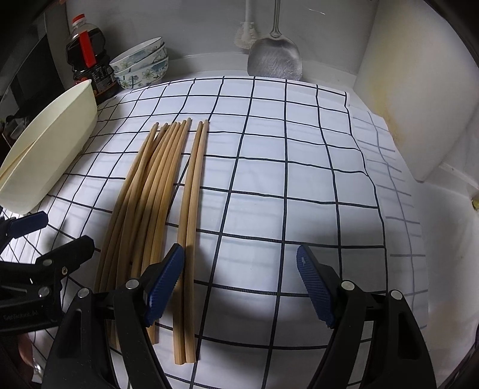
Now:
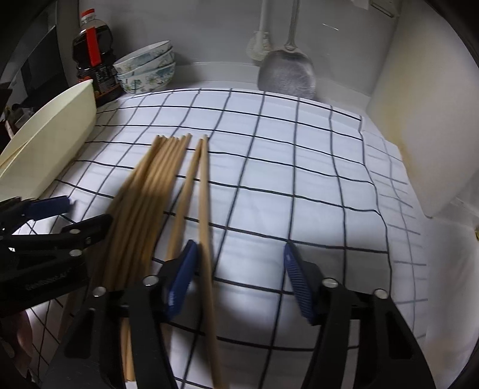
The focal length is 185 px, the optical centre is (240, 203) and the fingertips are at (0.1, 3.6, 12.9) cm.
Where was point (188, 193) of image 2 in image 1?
[193, 167]
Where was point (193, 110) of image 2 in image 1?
[190, 98]
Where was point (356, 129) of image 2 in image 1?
[342, 104]
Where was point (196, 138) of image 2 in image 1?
[196, 121]
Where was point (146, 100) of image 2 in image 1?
[145, 94]
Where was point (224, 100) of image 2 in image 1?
[218, 87]
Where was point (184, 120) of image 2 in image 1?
[183, 107]
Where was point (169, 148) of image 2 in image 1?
[172, 132]
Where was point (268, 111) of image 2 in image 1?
[259, 93]
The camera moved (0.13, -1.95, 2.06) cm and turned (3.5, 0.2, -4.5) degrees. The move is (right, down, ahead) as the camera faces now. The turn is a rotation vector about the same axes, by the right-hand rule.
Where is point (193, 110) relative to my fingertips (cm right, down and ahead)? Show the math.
Match in image 1: (190, 98)
Lens distortion: too large to triangulate
Depth ≈ 21.8 cm
Right of the camera ≈ -6.3 cm
Down from the camera ≈ -12.5 cm
From the fingertips = (right, down, depth) − fingertips = (-6.3, -12.5, 21.8) − (0.1, 3.6, 12.9) = (-6.4, -16.1, 8.9) cm
Between the fingers? no
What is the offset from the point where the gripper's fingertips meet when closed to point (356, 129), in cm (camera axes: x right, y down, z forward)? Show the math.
Match in image 1: (342, 104)
Lens distortion: too large to triangulate
Depth ≈ 20.2 cm
Right of the camera ≈ 15.9 cm
Down from the camera ≈ -10.3 cm
From the fingertips = (right, down, depth) − fingertips = (15.9, -10.3, 20.2) − (0.1, 3.6, 12.9) = (15.8, -13.9, 7.3) cm
Between the fingers? no
